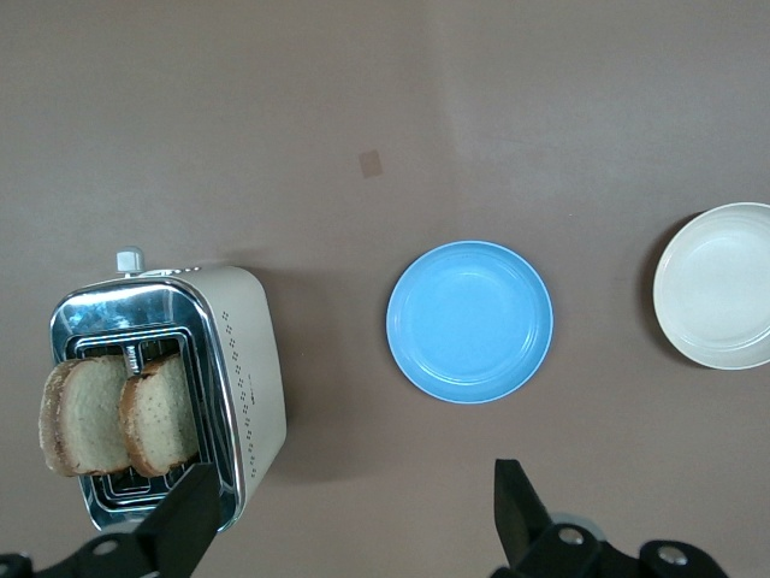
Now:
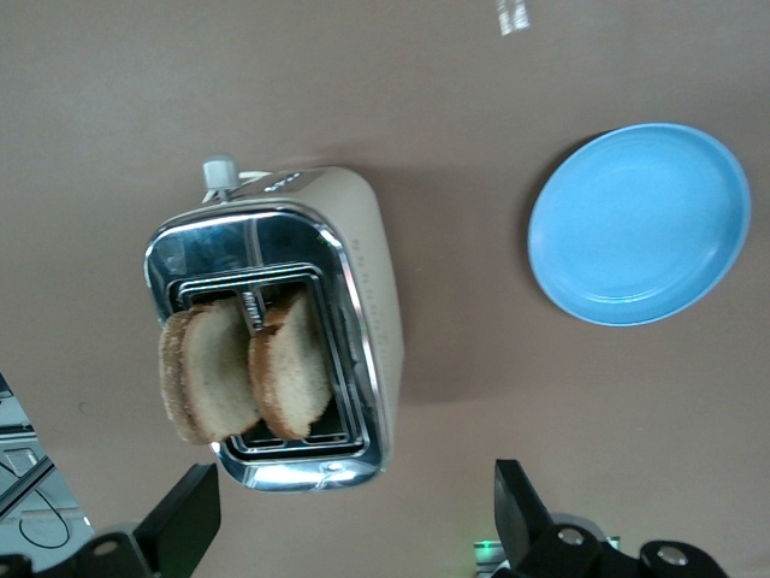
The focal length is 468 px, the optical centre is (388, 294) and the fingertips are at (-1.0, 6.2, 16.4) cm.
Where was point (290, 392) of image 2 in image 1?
[153, 431]
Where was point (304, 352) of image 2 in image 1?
[175, 402]
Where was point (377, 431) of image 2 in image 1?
[231, 478]
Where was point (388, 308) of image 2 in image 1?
[262, 378]
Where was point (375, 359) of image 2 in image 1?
[234, 409]
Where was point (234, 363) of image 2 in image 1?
[112, 408]
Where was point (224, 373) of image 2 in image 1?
[101, 415]
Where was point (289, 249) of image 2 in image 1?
[166, 312]
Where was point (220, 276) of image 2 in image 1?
[110, 333]
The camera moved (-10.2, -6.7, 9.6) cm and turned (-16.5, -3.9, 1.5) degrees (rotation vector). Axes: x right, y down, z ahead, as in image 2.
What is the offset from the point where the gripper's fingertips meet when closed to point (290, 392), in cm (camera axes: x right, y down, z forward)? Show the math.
Same point in image 1: (153, 431)
Lens distortion: small
Corrected for the turn = (153, 431) rotated by (16.5, 3.9, -1.5) degrees = (202, 296)
Disparity in y = 296 - 392 = -96 px
Pixels from centre = 296 - 294 = 2 px
Depth = (focal length × move down - pixels from centre × move ahead) / disparity = (468 × (-6.7) - 2 × 9.6) / (-96) = (-3135.6 - 19.2) / (-96) = -3154.8 / (-96) = 32.9 cm
Right of the camera = (x - centre x) × depth / focal length = (290 - 388) × 32.9 / 468 = -6.9 cm
Down from the camera = (y - centre y) × depth / focal length = (392 - 294) × 32.9 / 468 = 6.9 cm
From the fingertips = (right, down, depth) - fingertips = (-6.9, 6.9, 32.9) - (-1.0, 6.2, 16.4) = (-5.9, 0.7, 16.5) cm
Between the fingers? no
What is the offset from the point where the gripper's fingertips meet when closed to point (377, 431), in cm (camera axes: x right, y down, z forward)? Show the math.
Same point in image 1: (231, 478)
Lens distortion: small
Corrected for the turn = (231, 478) rotated by (16.5, 3.9, -1.5) degrees = (278, 336)
Disparity in x = 278 - 377 = -99 px
Pixels from centre = 278 - 388 = -110 px
Depth = (focal length × move right - pixels from centre × move ahead) / disparity = (468 × (-10.2) - (-110) × 9.6) / (-99) = (-4773.6 - (-1056)) / (-99) = -3717.6 / (-99) = 37.6 cm
Right of the camera = (x - centre x) × depth / focal length = (377 - 388) × 37.6 / 468 = -0.9 cm
Down from the camera = (y - centre y) × depth / focal length = (431 - 294) × 37.6 / 468 = 11.0 cm
From the fingertips = (right, down, depth) - fingertips = (-0.9, 11.0, 37.6) - (-1.0, 6.2, 16.4) = (0.1, 4.8, 21.2) cm
Between the fingers? no
